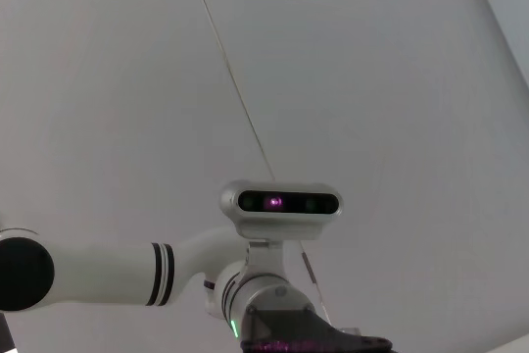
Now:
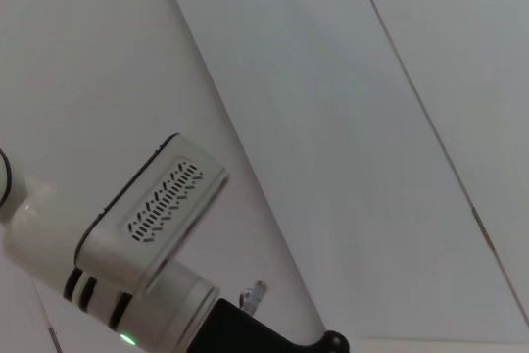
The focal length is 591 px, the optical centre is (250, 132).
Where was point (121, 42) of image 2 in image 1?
out of view
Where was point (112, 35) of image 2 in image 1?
out of view
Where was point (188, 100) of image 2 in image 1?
[451, 15]
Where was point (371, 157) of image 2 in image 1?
out of view
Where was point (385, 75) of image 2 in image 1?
out of view
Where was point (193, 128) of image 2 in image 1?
[456, 48]
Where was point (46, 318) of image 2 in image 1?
[299, 243]
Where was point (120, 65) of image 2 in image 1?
out of view
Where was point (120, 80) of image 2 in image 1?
out of view
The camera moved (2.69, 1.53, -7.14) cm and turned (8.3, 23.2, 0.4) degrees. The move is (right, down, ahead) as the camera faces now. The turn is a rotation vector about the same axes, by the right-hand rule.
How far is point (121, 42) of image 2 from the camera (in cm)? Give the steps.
In image 1: out of view, so can't triangulate
Estimated depth ≈ 97.5 cm
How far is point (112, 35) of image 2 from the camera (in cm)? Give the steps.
In image 1: out of view, so can't triangulate
Estimated depth ≈ 97.0 cm
